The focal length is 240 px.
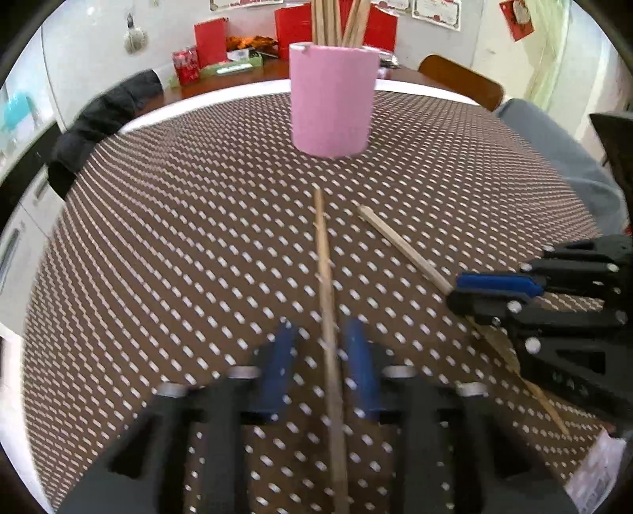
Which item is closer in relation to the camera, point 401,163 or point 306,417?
point 306,417

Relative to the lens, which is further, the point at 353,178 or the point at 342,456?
the point at 353,178

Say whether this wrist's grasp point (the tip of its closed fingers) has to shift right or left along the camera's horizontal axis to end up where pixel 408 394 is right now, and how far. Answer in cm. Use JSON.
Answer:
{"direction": "right", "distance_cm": 2.9}

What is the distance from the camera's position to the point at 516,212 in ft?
0.632

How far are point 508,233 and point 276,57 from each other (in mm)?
843

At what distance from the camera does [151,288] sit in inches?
5.46

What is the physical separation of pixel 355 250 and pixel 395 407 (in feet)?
0.356

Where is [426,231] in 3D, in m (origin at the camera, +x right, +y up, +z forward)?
(0.081, 0.024, 0.169)

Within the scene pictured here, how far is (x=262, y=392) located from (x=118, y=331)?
0.129 meters

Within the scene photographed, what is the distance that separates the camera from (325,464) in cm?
8.9

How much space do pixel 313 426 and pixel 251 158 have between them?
22.6cm

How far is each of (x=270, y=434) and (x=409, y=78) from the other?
73.2 centimetres

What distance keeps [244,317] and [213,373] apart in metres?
0.037

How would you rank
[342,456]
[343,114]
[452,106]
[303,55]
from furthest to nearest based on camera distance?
[452,106], [343,114], [303,55], [342,456]

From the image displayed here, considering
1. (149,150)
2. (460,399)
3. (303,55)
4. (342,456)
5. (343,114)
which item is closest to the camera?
(460,399)

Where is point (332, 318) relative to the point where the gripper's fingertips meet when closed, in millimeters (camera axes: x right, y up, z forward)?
(8, 5, 1)

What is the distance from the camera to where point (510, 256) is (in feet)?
0.521

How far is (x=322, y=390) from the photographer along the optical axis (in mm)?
111

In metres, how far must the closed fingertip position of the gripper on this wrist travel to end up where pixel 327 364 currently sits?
0.022

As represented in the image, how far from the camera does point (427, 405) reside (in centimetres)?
6.1

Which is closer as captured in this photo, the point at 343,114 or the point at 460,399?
the point at 460,399

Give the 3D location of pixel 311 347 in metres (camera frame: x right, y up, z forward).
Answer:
(-0.004, -0.044, 0.124)

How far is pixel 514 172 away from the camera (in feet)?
0.786

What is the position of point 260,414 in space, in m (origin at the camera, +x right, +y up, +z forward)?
(-0.017, -0.045, 0.062)

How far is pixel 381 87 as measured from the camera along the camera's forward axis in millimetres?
378

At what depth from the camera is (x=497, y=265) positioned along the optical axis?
15.4cm

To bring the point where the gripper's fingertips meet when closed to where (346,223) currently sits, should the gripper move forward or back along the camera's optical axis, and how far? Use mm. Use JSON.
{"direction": "forward", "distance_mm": 41}
